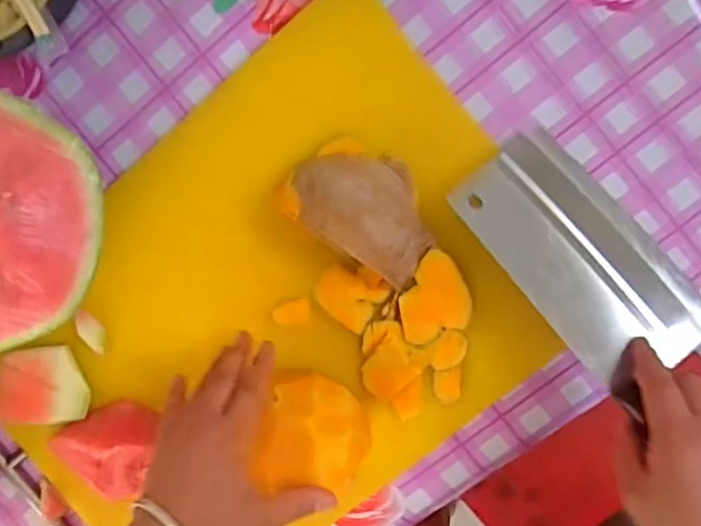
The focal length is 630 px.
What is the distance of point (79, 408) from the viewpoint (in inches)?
20.80

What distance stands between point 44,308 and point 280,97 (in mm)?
239

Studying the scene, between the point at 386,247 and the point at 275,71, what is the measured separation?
16.5cm

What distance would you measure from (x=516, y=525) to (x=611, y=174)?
18.55 inches

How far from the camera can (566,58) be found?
49.0 centimetres

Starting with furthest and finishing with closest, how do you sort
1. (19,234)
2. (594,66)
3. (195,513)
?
1. (594,66)
2. (19,234)
3. (195,513)

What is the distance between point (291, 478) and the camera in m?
0.447

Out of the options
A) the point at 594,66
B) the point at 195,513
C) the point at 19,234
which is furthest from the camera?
the point at 594,66

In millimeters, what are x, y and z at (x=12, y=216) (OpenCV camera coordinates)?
(-236, -33, 441)

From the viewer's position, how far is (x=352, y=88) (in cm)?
48.6

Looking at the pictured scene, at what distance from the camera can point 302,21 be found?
480 millimetres

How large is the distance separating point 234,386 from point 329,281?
0.114m

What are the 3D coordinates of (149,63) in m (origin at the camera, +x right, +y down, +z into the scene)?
(-0.165, -0.164, 0.518)

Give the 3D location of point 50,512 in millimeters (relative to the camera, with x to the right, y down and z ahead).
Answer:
(-267, 222, 562)

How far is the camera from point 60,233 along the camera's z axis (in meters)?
0.457

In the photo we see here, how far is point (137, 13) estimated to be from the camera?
518 millimetres

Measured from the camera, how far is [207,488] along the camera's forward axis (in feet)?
1.318

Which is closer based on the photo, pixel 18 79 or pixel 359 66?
pixel 359 66

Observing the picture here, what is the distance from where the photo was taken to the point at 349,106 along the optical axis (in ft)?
1.611

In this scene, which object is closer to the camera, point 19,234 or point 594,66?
point 19,234

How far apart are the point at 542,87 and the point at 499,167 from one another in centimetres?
7.7

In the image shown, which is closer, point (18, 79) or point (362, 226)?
point (362, 226)

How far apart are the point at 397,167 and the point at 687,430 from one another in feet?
0.870
